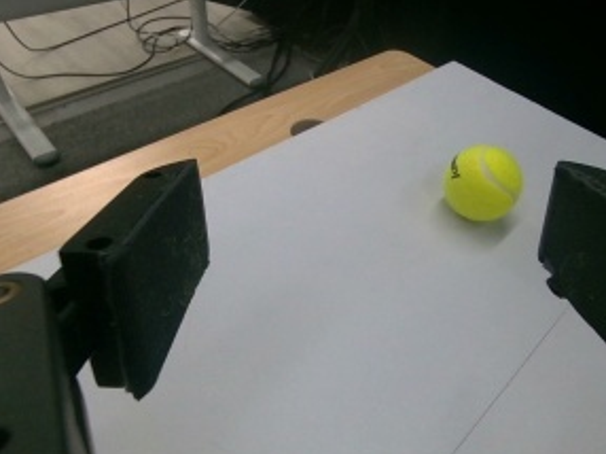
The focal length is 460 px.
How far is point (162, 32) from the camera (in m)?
2.079
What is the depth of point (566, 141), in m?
0.539
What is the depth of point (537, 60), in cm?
116.7
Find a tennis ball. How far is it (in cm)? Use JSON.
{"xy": [484, 175], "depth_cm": 37.7}
